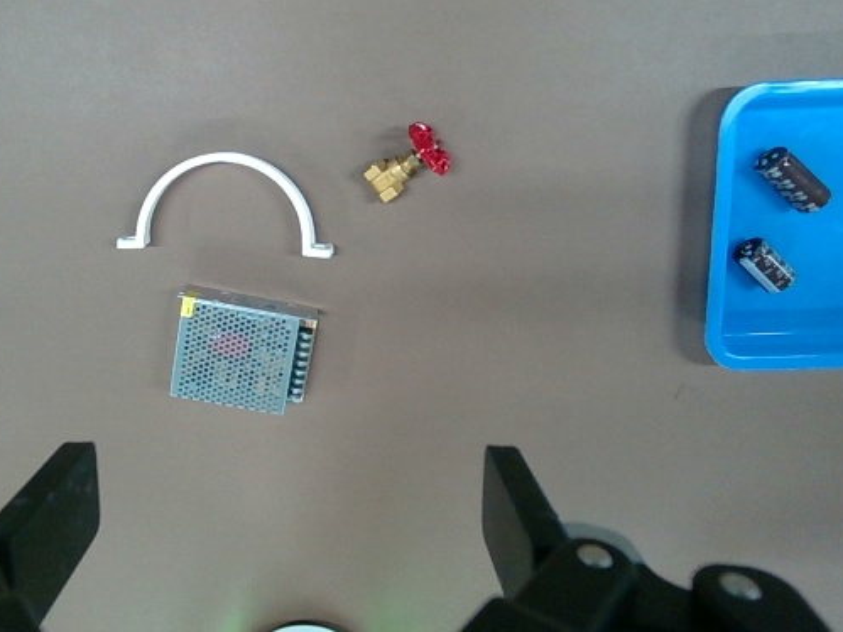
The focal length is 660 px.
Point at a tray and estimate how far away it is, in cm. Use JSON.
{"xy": [804, 326], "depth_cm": 62.6}
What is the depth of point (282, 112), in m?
0.601
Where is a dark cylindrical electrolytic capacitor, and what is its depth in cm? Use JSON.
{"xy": [789, 176], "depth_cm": 56.3}
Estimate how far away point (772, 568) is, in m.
0.676
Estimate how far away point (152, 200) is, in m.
0.602
